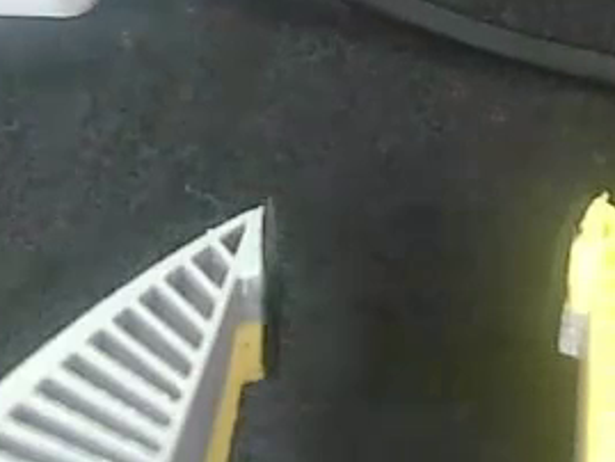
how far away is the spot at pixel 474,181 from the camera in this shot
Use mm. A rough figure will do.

157

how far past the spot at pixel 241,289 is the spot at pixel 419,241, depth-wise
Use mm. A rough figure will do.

42

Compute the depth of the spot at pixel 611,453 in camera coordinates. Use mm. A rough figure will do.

92

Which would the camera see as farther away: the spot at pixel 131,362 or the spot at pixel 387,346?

spot at pixel 387,346

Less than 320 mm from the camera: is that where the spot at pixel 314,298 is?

Yep.

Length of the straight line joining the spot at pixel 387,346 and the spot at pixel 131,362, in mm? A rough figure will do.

62

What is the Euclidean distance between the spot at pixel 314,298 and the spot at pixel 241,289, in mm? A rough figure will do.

44

